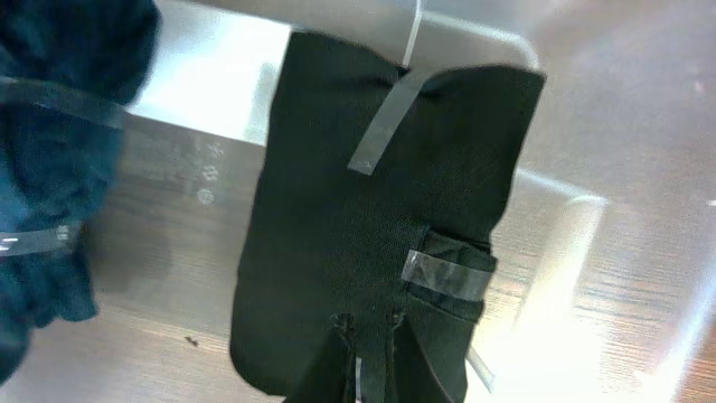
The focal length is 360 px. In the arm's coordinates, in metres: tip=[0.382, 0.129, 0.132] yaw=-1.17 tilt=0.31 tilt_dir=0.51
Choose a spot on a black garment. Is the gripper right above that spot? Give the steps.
Black garment: pixel (341, 219)
Where the gripper would land: (360, 258)
Offset right in the image ≈ -0.009 m
Offset up in the image ≈ 0.017 m
Image right, in the arm's axes = (cos(yaw), sin(yaw)) = (cos(-1.17), sin(-1.17)) = (0.390, -0.921)
Image up, in the arm's axes = (-sin(yaw), cos(yaw)) = (0.921, 0.390)
Move = offset right · image right + offset up · image up = -0.009 · (0.390, -0.921) + 0.017 · (0.921, 0.390) = (0.012, 0.015) m
Target = tip + move = (0.382, 0.129) + (0.012, 0.015) = (0.394, 0.144) m
Length of the move = √(0.012² + 0.015²) = 0.019 m
Lined up (within 0.02 m)? 0.019 < 0.02, so yes
